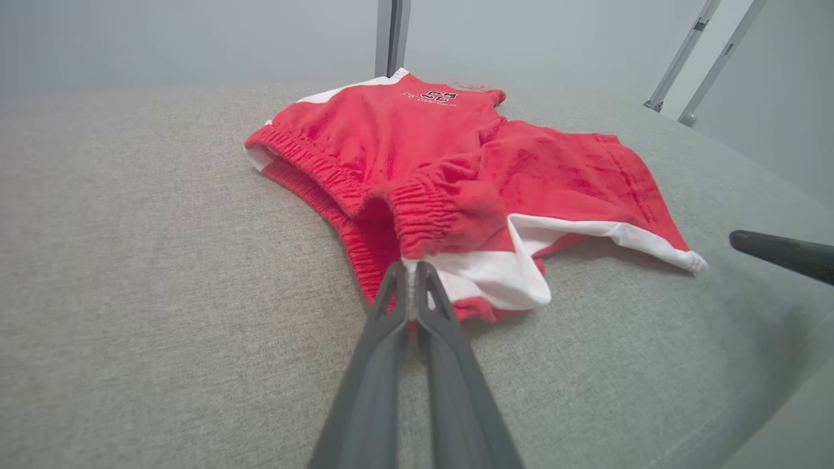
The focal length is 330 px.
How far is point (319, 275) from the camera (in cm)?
16.6
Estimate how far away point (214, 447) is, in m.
0.11
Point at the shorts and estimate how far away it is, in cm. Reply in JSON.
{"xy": [449, 170], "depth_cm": 13.3}
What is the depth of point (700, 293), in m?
0.21
